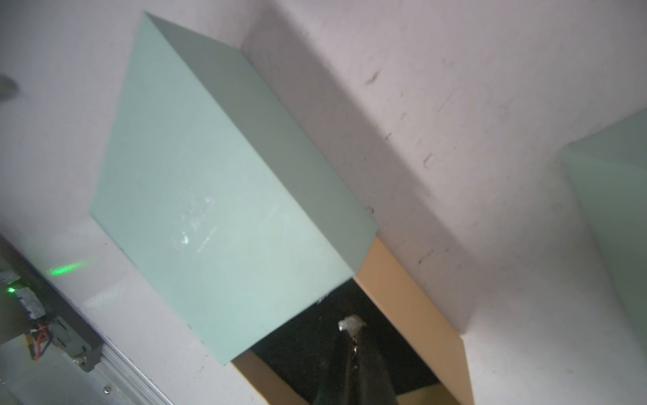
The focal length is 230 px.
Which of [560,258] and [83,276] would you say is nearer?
[560,258]

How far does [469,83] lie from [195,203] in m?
0.096

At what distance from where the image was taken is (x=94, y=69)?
0.121 metres

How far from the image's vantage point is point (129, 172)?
85mm

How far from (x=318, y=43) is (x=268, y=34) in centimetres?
2.1

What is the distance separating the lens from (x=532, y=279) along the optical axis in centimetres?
8.2

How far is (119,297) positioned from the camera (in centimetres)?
19.3

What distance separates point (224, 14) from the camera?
89 mm

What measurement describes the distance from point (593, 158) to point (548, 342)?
6.7cm

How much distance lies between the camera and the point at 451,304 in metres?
0.095

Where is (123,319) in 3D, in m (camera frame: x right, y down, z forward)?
(-0.185, 0.094, 0.204)

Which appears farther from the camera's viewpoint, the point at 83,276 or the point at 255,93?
the point at 83,276

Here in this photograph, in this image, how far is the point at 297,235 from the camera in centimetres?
6.7

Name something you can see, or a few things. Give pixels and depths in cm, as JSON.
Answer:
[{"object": "drawer", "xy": [402, 291], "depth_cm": 8.7}]

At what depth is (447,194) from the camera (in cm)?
8.2

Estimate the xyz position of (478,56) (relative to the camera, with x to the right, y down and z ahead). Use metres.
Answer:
(0.045, -0.042, 0.068)

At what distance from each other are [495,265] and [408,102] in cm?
6.4
